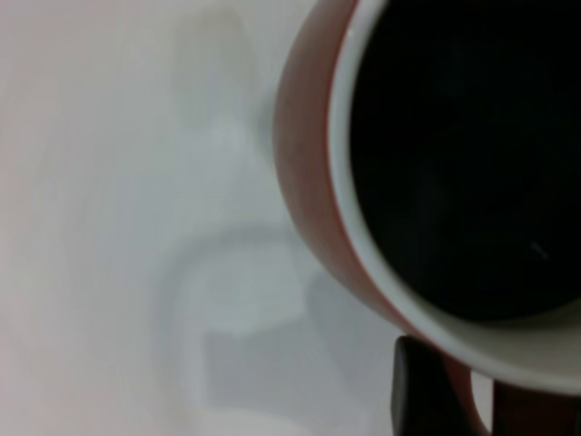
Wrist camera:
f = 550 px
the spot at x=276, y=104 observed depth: 18.6 cm
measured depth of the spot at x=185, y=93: 18.4 cm
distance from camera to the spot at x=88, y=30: 17.9 cm
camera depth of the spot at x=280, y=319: 19.7 cm
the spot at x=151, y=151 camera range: 18.6 cm
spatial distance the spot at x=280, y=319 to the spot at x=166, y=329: 4.0 cm
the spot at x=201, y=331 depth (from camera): 19.6 cm
